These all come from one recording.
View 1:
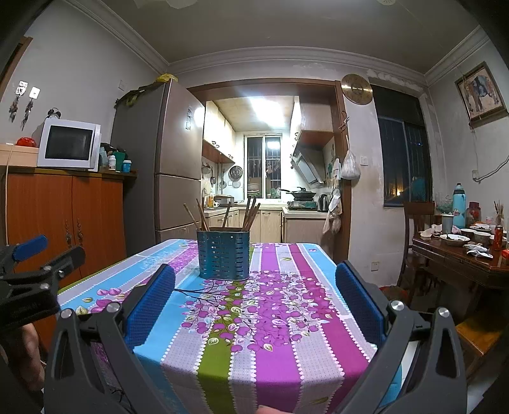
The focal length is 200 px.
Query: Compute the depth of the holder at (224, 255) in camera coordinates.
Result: roughly 52.0 centimetres
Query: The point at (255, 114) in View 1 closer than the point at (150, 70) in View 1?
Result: no
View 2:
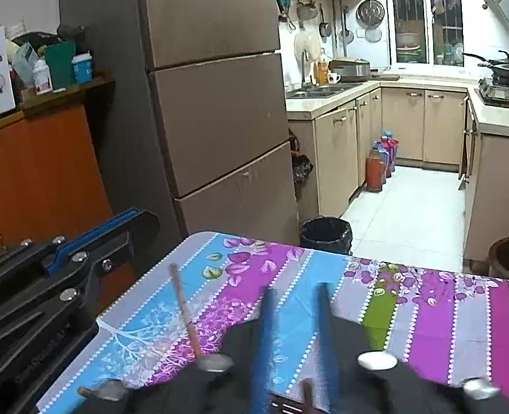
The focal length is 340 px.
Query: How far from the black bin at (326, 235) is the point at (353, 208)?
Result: roughly 73.5 centimetres
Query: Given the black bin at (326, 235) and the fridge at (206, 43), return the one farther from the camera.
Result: the black bin
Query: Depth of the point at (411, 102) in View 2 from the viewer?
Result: roughly 261.5 centimetres
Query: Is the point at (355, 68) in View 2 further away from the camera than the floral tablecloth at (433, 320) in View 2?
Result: yes
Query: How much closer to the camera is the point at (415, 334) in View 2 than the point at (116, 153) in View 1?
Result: 53.1 centimetres
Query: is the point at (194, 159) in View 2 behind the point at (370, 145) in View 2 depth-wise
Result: no
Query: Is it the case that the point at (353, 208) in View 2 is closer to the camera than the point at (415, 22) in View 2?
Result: yes
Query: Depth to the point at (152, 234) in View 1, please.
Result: roughly 112.6 centimetres
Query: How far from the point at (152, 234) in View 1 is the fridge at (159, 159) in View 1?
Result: roughly 47.6 centimetres
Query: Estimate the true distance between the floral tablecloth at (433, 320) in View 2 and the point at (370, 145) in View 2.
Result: roughly 233.4 centimetres
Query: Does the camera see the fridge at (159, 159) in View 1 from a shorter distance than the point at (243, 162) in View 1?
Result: yes
